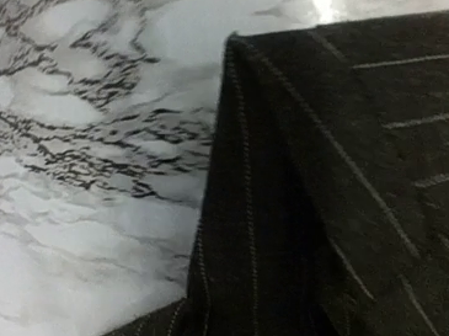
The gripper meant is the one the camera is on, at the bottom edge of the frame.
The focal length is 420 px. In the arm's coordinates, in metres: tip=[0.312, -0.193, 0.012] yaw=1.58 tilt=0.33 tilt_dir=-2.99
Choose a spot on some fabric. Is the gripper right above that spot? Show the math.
Fabric: at (422, 224)
Spot straight below the gripper: (260, 331)
Offset right in the image ≈ 0.040 m
Offset up in the image ≈ 0.026 m
Image right, in the arm's axes = (cos(yaw), sin(yaw)) = (cos(1.58), sin(1.58)) = (-0.009, 1.000)
Image up, in the arm's axes = (-sin(yaw), cos(yaw)) = (-1.000, -0.009)
Move = offset right · image right + offset up · image up = 0.040 · (-0.009, 1.000) + 0.026 · (-1.000, -0.009) = (-0.026, 0.040) m
Goal = tip + move = (0.312, -0.193) + (-0.026, 0.040) = (0.286, -0.153) m
Length of the move = √((-0.026)² + 0.040²) = 0.048 m
Lined up (within 0.02 m)? 0.048 ≥ 0.02, so no
